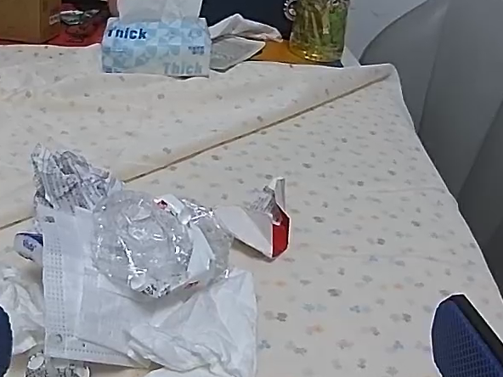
<question>Depth from the camera, the cardboard box near <8, 8> as reference: is the torn red-and-white carton near <258, 222> farther or closer?</question>
<answer>Closer.</answer>
<question>Relative position in the image: is the tissue box near <173, 47> right or left of the torn red-and-white carton near <258, 222>?</question>
<answer>Left.</answer>
<question>To end up at the tissue box near <173, 47>, does the torn red-and-white carton near <258, 222> have to move farther from the camera or closer to it?</question>
<answer>Farther.</answer>
<question>To get the tissue box near <173, 47> over to the cardboard box near <8, 8>, would it have to go right or left in the image?</question>
<answer>Left.</answer>
<question>Is the tissue box near <173, 47> down or up from the torn red-and-white carton near <258, 222> as it appears in the image?</question>
<answer>Up.</answer>
